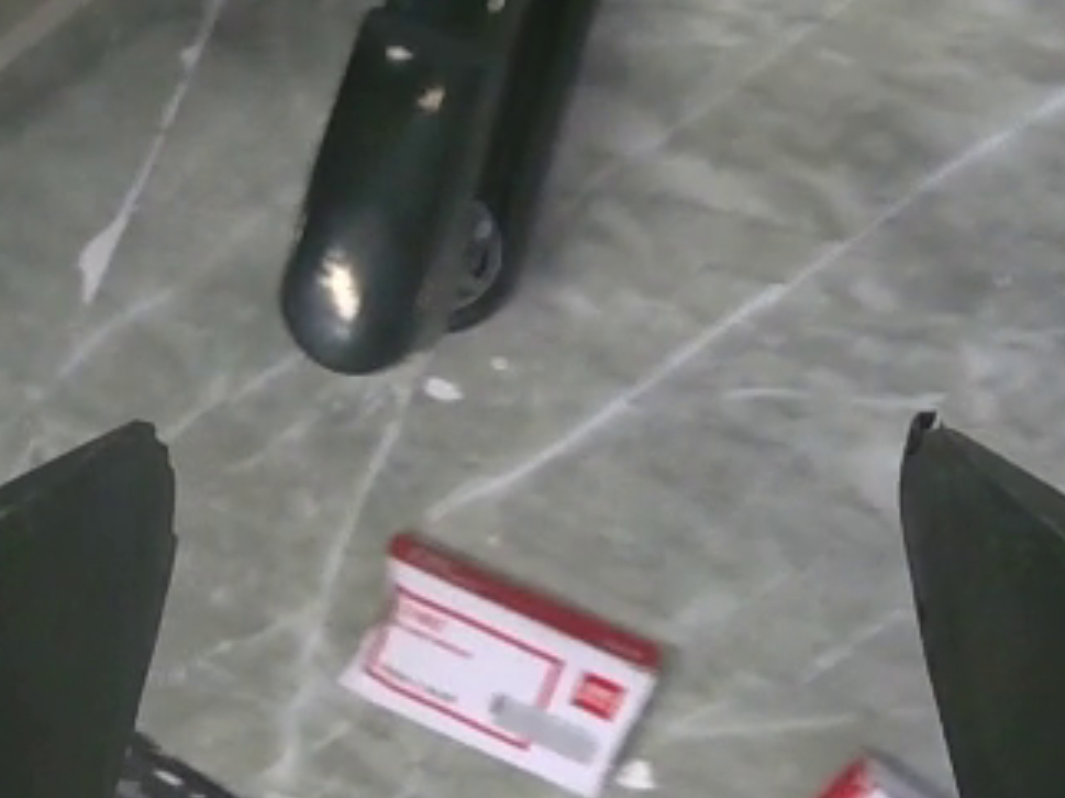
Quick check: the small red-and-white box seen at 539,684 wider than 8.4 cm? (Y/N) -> N
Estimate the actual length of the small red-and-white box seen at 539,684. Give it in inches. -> 2.5 in
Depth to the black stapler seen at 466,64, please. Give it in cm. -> 22.1 cm
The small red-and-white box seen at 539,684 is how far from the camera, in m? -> 0.298 m
